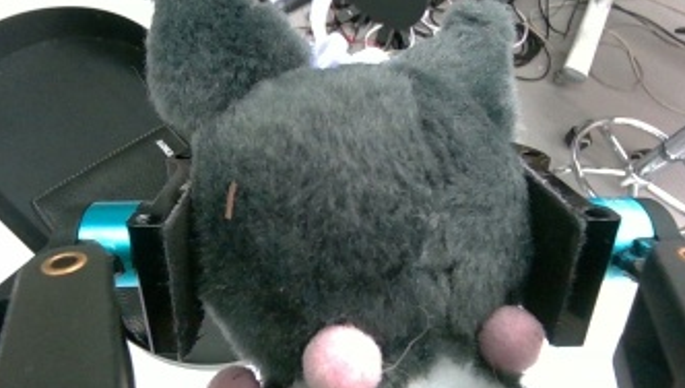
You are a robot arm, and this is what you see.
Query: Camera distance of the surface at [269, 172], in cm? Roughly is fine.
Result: About 8 cm from the camera.
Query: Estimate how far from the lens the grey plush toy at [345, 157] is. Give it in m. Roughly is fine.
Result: Its depth is about 0.07 m.
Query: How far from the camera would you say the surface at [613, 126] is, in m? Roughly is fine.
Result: About 1.25 m.
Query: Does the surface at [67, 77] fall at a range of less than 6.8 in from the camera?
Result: No.
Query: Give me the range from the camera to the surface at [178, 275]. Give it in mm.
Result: 76 mm.
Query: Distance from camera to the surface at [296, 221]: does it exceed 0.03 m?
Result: Yes.
